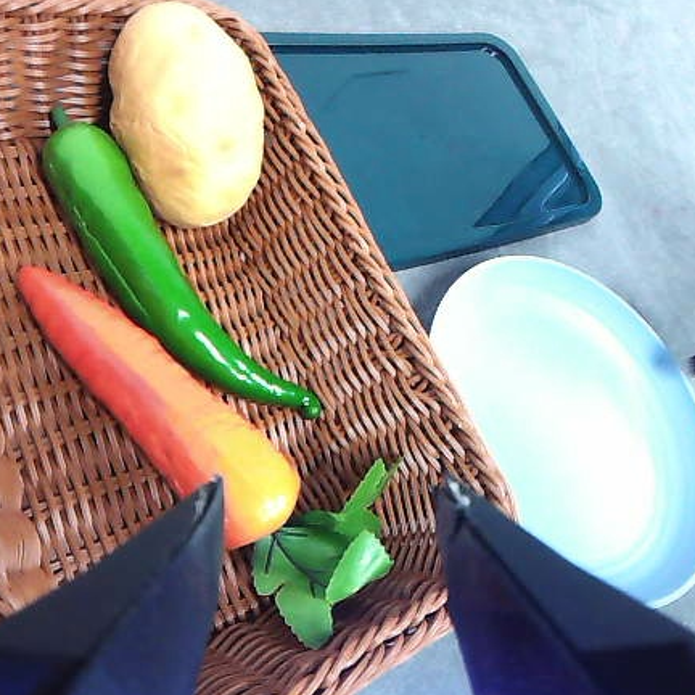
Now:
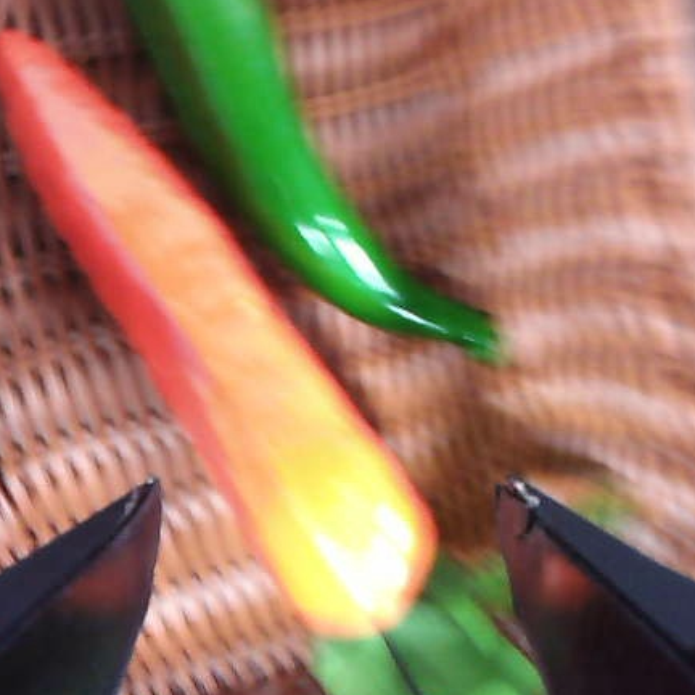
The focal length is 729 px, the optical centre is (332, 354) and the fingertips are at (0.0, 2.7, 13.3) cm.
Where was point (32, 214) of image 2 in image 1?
[43, 365]
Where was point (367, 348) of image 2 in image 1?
[250, 417]
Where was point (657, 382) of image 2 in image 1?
[411, 392]
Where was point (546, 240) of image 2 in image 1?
[335, 341]
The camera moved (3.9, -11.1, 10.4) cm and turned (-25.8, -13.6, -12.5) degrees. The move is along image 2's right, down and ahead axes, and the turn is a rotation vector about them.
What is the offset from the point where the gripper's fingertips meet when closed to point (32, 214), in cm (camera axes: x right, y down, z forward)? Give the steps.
Match in image 1: (43, 365)
Lens distortion: small
Without the rotation = (43, 365) rotated by (25.8, 13.6, 12.5) degrees = (251, -23)
Disparity in y = -23 - 214 = -237 px
Pixels from centre = -23 - 354 = -377 px
Depth = (focal length · move down - pixels from centre · move ahead) / disparity = (729 · (-11.1) - (-377) · 10.4) / (-237) = (-8091.9 - (-3920.8)) / (-237) = -4171.1 / (-237) = 17.6 cm
Right of the camera = (x - centre x) · depth / focal length = (32 - 332) · 17.6 / 729 = -7.2 cm
Down from the camera = (y - centre y) · depth / focal length = (214 - 354) · 17.6 / 729 = -3.4 cm
Offset = (right, down, depth) - fingertips = (-7.2, -3.4, 17.6) - (0.0, 2.7, 13.3) = (-7.2, -6.1, 4.3) cm
Between the fingers? no
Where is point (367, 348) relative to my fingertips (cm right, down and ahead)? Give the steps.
Match in image 1: (250, 417)
Lens distortion: small
Without the rotation = (250, 417) rotated by (25.8, 13.6, 12.5) degrees = (452, 76)
Disparity in y = 76 - 348 = -272 px
Pixels from centre = 76 - 354 = -278 px
Depth = (focal length · move down - pixels from centre · move ahead) / disparity = (729 · (-11.1) - (-278) · 10.4) / (-272) = (-8091.9 - (-2891.2)) / (-272) = -5200.7 / (-272) = 19.1 cm
Right of the camera = (x - centre x) · depth / focal length = (367 - 332) · 19.1 / 729 = 0.9 cm
Down from the camera = (y - centre y) · depth / focal length = (348 - 354) · 19.1 / 729 = -0.2 cm
Offset = (right, down, depth) - fingertips = (0.9, -0.2, 19.1) - (0.0, 2.7, 13.3) = (0.9, -2.9, 5.8) cm
Between the fingers? no
